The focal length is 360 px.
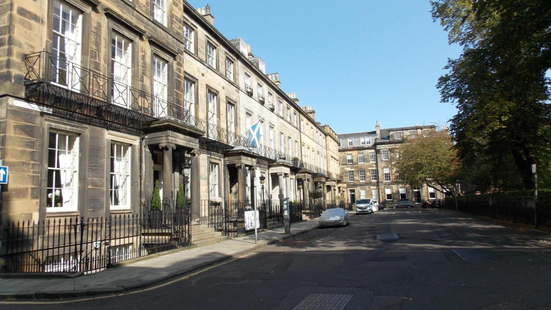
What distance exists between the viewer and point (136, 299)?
22.7ft

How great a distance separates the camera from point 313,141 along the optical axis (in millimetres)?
46531

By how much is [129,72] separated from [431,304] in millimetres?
12844

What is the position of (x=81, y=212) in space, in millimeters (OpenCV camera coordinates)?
(-5990, 1775, 11258)

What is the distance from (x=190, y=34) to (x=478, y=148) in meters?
20.4

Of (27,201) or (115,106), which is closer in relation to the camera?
(27,201)

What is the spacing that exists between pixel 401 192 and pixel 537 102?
56075 millimetres

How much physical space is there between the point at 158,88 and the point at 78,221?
272 inches

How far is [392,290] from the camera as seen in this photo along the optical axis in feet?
21.7

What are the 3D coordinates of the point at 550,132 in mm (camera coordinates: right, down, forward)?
(14069, -1157, 18656)

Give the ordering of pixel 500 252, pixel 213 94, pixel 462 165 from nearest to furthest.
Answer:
pixel 500 252 → pixel 213 94 → pixel 462 165

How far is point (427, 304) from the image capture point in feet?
18.7

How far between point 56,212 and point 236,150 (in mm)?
11938

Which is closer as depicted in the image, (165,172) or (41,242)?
(41,242)

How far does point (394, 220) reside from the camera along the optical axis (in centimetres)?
2559

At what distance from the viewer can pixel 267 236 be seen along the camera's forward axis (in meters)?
18.3

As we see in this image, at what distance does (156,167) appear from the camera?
631 inches

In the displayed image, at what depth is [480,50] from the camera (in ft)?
46.6

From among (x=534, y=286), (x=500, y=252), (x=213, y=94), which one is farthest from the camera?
(x=213, y=94)

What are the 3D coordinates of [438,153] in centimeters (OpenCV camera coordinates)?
(2102, -25, 4703)

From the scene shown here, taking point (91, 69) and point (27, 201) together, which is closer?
point (27, 201)

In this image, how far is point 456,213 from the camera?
3397cm

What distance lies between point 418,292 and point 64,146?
10531 mm
